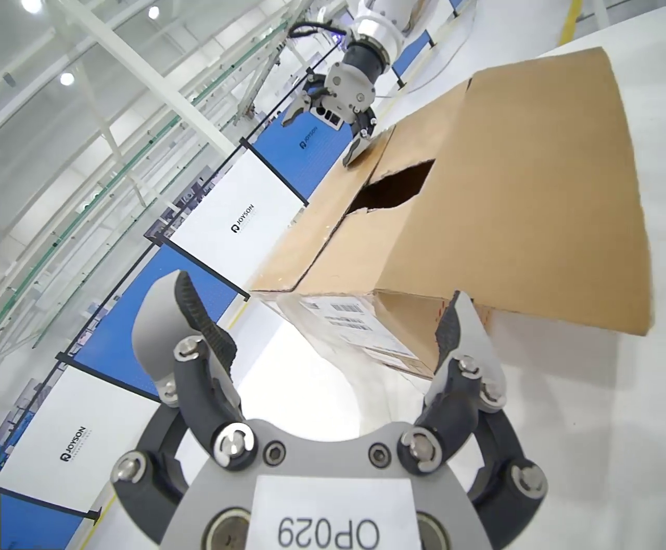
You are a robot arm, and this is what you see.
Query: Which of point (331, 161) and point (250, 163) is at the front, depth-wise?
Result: point (250, 163)
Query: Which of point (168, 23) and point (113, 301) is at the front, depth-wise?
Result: point (113, 301)
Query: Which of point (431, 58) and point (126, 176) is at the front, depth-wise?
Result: point (431, 58)
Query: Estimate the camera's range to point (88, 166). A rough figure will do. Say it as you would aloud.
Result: five hundred eighty-four centimetres
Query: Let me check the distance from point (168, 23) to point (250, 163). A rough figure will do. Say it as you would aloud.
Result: five hundred fifty-one centimetres
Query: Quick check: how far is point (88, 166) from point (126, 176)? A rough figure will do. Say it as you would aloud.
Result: one hundred twenty-eight centimetres
